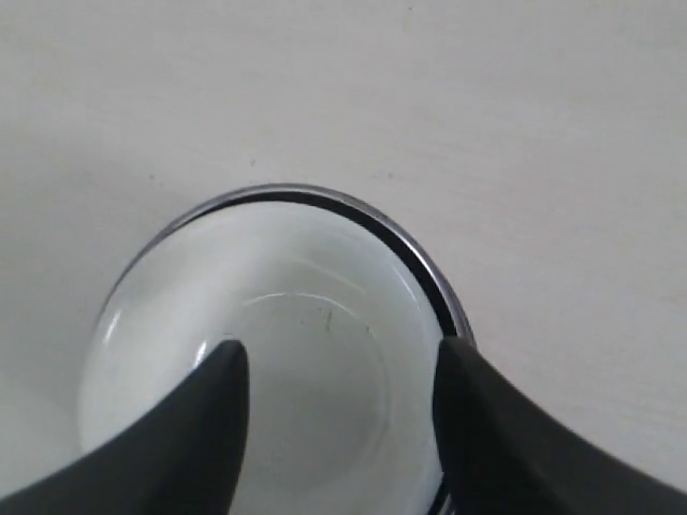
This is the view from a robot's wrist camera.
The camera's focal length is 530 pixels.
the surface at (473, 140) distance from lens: 10.2 inches
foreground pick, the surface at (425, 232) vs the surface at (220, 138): the surface at (425, 232)
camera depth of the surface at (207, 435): 3.2 inches
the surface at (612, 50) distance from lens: 9.8 inches
